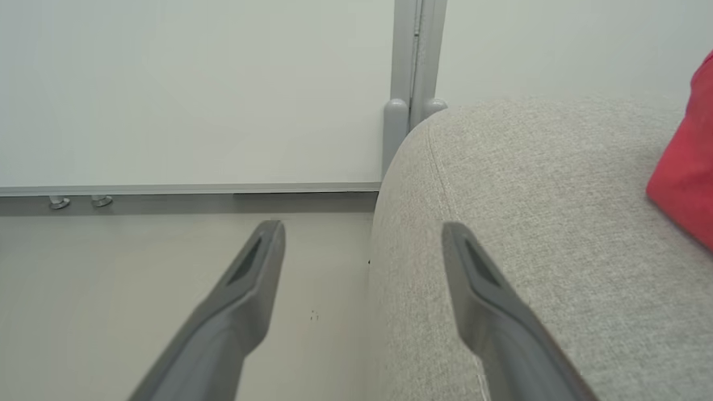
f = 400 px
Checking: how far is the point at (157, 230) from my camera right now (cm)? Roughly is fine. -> 72 centimetres
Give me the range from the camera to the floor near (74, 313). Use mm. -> 559 millimetres
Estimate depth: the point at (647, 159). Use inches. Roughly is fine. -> 8 inches
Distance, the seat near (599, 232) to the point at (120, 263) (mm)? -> 693 millimetres
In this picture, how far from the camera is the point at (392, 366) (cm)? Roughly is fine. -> 19 centimetres
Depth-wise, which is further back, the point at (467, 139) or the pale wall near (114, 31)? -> The pale wall near (114, 31)
